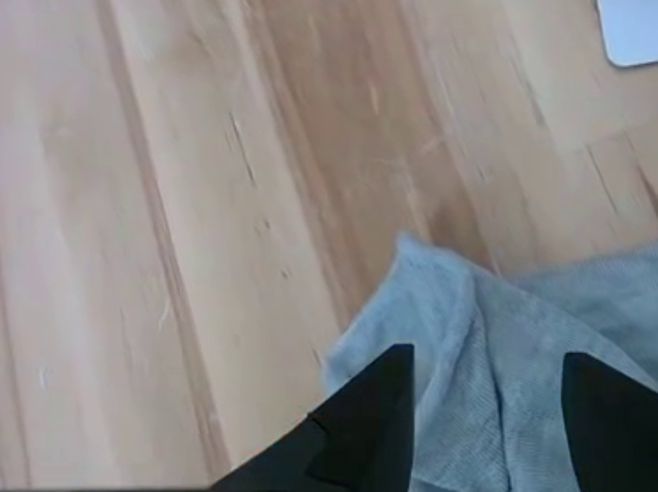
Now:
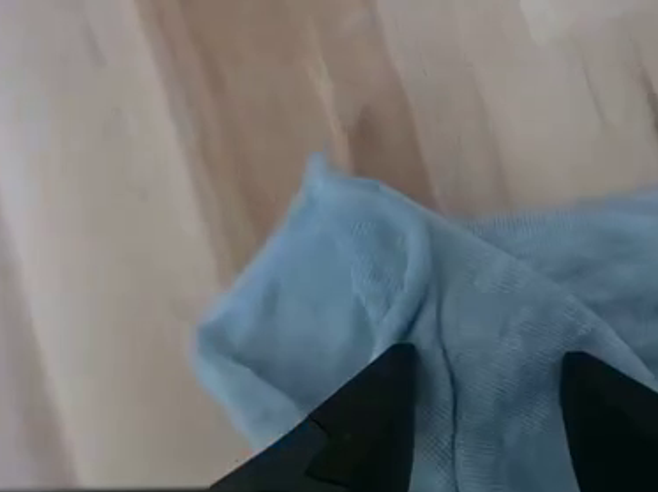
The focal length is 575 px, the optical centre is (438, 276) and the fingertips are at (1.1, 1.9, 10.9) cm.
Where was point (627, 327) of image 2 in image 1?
[630, 345]
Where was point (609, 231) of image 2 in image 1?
[614, 276]
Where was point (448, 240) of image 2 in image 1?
[494, 289]
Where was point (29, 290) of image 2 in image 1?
[202, 337]
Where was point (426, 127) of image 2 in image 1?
[484, 218]
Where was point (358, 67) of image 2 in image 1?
[435, 178]
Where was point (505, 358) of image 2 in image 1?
[537, 373]
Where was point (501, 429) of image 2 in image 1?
[538, 429]
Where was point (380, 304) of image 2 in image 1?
[438, 334]
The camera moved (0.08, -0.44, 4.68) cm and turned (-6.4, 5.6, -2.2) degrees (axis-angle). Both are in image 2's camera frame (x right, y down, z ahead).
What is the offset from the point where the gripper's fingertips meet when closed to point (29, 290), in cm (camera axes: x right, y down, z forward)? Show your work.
Same point in image 1: (202, 337)
Lens distortion: small
With the camera's turn undone = (202, 337) rotated by (6.4, -5.6, 2.2) degrees = (134, 263)
Shift in x = 134 - 29 = 105 px
Pixels from centre = 134 - 438 = -304 px
Depth = (focal length · move right - pixels from centre · move ahead) / shift = (575 · 0.08 - (-304) · 4.68) / 105 = (46 - (-1422.72)) / 105 = 1468.72 / 105 = 14.0 cm
Right of the camera = (x - centre x) · depth / focal length = (29 - 438) · 14.0 / 575 = -10.0 cm
Down from the camera = (y - centre y) · depth / focal length = (290 - 276) · 14.0 / 575 = 0.3 cm
Offset = (right, down, depth) - fingertips = (-10.0, 0.3, 14.0) - (1.1, 1.9, 10.9) = (-11.1, -1.6, 3.1) cm
Would closing now pinch that exact spot? no
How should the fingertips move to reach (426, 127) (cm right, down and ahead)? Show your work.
Same point in image 1: (484, 218)
Lens distortion: small
With the camera's turn undone = (484, 218) rotated by (6.4, -5.6, 2.2) degrees = (431, 153)
Shift in y = 153 - 127 = 26 px
Pixels from centre = 153 - 276 = -123 px
Depth = (focal length · move down - pixels from centre · move ahead) / shift = (575 · (-0.44) - (-123) · 4.68) / 26 = (-253 - (-575.64)) / 26 = 322.64 / 26 = 12.4 cm
Right of the camera = (x - centre x) · depth / focal length = (426 - 438) · 12.4 / 575 = -0.3 cm
Down from the camera = (y - centre y) · depth / focal length = (127 - 276) · 12.4 / 575 = -3.2 cm
Offset = (right, down, depth) - fingertips = (-0.3, -3.2, 12.4) - (1.1, 1.9, 10.9) = (-1.4, -5.1, 1.5) cm
Would closing now pinch that exact spot? no
